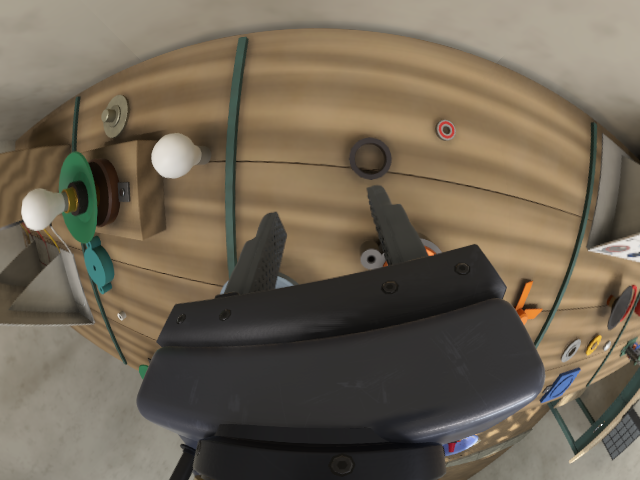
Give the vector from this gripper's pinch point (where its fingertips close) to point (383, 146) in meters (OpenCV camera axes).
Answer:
(0.058, -0.071, 0.058)

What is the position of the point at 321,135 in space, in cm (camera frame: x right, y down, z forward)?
(0.2, -10.6, 22.9)

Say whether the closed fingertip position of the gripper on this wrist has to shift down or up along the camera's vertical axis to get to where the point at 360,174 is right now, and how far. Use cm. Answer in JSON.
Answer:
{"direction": "up", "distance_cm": 4.5}

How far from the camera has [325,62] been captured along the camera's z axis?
20.4cm

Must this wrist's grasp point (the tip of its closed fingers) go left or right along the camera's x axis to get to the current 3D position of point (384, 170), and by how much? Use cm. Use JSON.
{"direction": "right", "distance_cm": 5.9}

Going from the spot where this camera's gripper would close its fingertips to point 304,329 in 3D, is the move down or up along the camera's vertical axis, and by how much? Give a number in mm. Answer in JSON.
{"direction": "down", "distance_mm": 40}

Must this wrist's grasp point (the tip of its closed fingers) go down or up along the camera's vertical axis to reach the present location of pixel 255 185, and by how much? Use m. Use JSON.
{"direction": "up", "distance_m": 0.042}

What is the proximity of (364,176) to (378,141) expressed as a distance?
0.037 m

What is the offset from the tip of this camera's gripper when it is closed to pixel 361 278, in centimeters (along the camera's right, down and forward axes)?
(0.9, 2.9, -8.9)

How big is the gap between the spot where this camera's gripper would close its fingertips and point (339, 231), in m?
0.105

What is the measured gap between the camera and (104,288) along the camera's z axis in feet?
1.049

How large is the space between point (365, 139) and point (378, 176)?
38 millimetres

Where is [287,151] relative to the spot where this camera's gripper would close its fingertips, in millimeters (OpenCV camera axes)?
(-37, -74, 83)

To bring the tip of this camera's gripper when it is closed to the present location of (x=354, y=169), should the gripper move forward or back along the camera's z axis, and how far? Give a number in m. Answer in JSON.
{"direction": "forward", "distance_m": 0.068}

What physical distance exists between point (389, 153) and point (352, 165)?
0.125 feet

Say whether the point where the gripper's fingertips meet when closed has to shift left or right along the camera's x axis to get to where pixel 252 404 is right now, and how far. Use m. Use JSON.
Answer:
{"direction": "left", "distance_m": 0.018}

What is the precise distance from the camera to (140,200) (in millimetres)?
225

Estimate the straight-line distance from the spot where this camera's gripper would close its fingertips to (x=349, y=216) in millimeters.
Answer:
101

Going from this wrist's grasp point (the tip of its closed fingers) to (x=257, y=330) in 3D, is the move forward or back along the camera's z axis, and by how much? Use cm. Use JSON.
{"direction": "back", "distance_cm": 9.4}

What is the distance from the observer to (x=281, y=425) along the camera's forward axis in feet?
0.124
